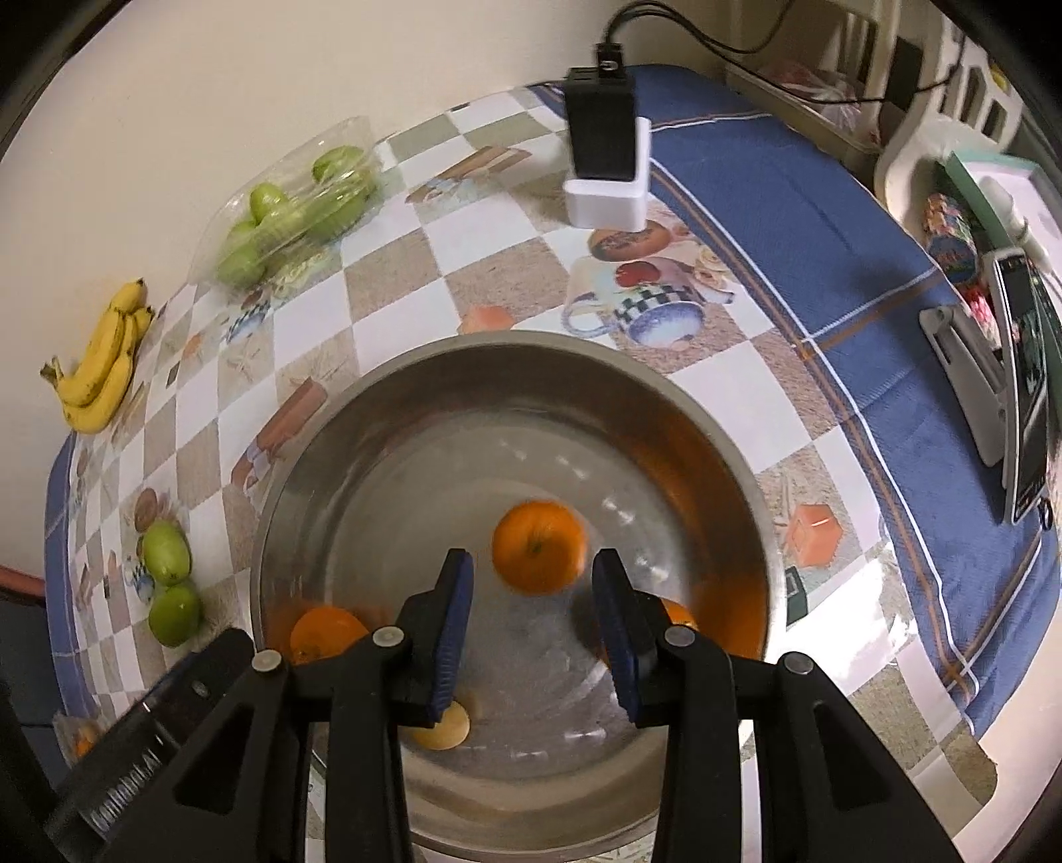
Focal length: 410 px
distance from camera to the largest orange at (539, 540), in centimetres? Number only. 14.8
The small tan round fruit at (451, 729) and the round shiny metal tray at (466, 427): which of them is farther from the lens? round shiny metal tray
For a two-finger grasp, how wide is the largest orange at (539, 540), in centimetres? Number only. 3.6
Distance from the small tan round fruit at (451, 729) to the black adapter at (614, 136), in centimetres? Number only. 29.9
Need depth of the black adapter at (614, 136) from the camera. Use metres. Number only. 0.165
